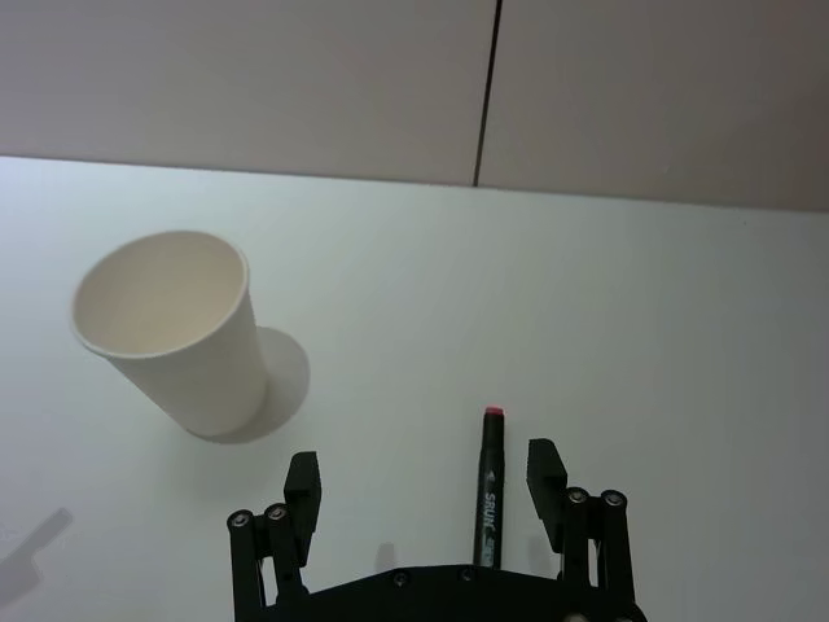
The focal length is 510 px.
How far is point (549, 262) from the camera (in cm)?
44.4
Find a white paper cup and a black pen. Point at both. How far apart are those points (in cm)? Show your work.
White paper cup: pixel (162, 307), depth ≈ 31.4 cm
Black pen: pixel (490, 465), depth ≈ 31.1 cm
Gap in the image plane ≈ 22.4 cm
Depth gap = 31.4 - 31.1 = 0.3 cm
Distance = √(gap in the image plane² + depth gap²) = √(22.4² + 0.3²) = 22.4 cm
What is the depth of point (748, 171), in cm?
46.2
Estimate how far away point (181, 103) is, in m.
0.453
